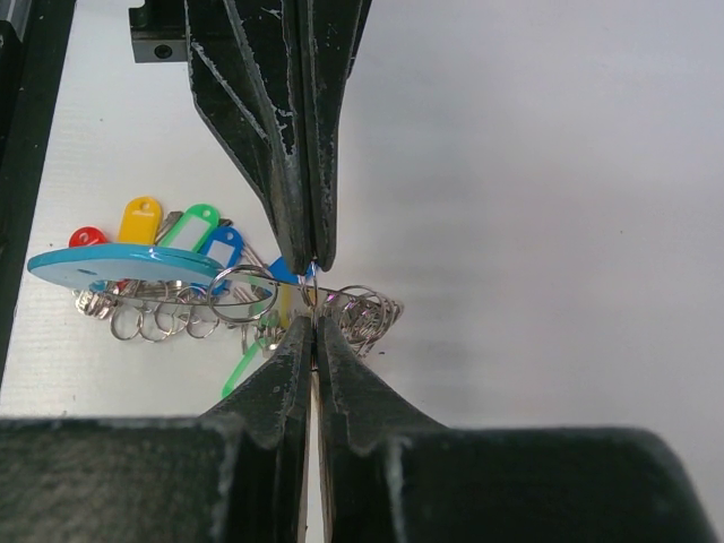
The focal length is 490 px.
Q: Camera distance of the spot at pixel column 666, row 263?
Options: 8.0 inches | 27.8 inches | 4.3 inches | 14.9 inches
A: 14.9 inches
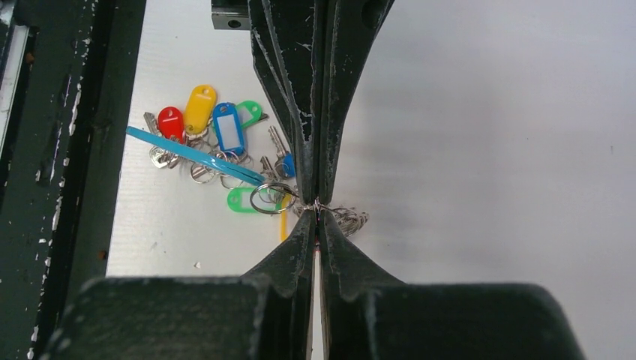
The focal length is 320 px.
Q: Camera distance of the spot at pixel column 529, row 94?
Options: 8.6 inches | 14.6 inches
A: 14.6 inches
